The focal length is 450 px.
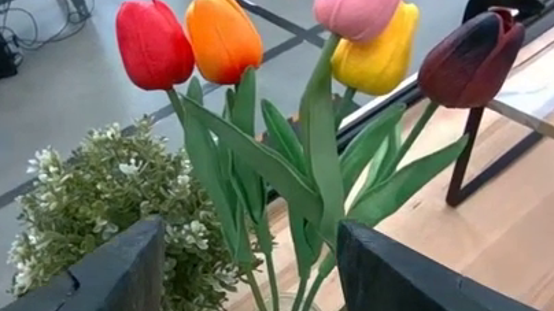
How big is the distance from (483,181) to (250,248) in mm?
347

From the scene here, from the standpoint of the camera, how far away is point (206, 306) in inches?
11.11

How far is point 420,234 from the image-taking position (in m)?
0.470

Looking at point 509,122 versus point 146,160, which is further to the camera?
point 509,122

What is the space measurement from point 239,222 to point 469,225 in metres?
0.318

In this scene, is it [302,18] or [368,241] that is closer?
[368,241]

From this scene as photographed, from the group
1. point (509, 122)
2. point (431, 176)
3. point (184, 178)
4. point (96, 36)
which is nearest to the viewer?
point (431, 176)

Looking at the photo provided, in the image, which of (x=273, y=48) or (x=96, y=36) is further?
(x=96, y=36)

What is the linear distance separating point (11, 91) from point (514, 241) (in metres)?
2.507

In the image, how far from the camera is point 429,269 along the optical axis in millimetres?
82

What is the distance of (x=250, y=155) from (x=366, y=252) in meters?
0.122

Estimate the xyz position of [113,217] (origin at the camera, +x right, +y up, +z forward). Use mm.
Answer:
(-101, -38, 263)

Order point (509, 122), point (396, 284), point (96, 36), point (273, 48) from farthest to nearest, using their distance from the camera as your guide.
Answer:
1. point (96, 36)
2. point (273, 48)
3. point (509, 122)
4. point (396, 284)

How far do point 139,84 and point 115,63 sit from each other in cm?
235.7

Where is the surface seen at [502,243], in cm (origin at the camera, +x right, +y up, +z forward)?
(21.5, -8.5, 45.8)

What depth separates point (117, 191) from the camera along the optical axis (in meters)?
0.266

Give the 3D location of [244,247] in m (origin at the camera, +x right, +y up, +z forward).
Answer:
(-0.019, -0.052, 0.251)

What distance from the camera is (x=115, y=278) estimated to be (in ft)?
0.226

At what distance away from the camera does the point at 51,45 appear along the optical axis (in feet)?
8.418

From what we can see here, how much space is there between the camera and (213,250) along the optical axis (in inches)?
10.92

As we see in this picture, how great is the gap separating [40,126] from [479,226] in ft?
6.759

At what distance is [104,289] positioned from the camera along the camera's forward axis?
0.214 ft

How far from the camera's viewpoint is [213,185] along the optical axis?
0.229 metres
